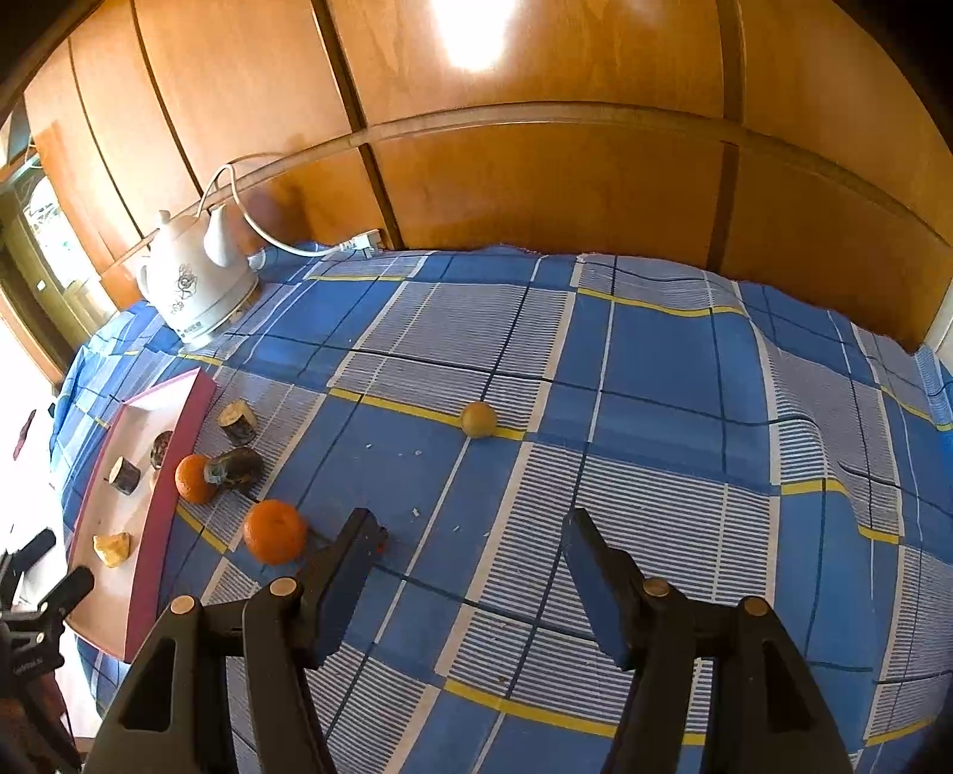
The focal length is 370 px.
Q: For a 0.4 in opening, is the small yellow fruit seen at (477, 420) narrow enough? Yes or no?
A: No.
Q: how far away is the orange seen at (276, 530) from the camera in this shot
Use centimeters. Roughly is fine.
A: 19 cm.
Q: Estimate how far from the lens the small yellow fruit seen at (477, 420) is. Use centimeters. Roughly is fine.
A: 23 cm.
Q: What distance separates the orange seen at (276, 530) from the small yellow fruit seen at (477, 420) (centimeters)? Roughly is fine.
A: 14 cm.
